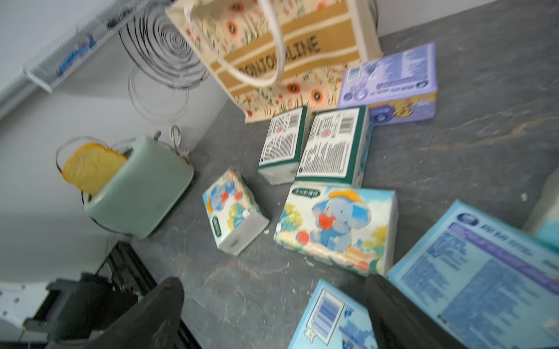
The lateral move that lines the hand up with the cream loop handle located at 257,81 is 4 cm left.
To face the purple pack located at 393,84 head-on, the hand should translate 18 cm right and 7 cm up.
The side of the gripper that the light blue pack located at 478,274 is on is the right.
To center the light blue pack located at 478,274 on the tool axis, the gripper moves 16 cm right and 4 cm down.
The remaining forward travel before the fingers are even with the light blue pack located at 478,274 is 4 cm.
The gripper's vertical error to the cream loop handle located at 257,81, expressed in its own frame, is 7 cm up.
